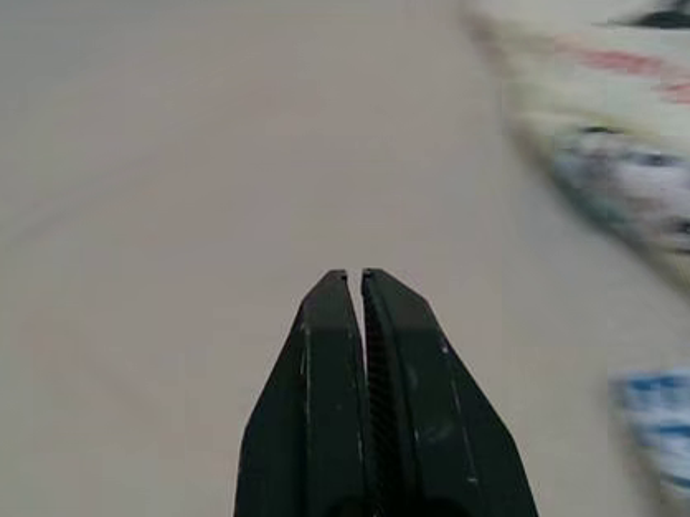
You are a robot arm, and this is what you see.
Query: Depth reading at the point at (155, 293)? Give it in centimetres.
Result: approximately 50 centimeters
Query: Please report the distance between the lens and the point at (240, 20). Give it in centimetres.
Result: approximately 81 centimeters
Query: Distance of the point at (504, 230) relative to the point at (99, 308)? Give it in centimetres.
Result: approximately 33 centimeters
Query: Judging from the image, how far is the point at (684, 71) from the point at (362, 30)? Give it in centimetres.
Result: approximately 35 centimeters
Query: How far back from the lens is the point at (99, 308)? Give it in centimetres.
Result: approximately 49 centimeters
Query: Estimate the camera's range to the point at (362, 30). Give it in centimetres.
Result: approximately 80 centimeters
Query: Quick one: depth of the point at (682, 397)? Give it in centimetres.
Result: approximately 44 centimeters
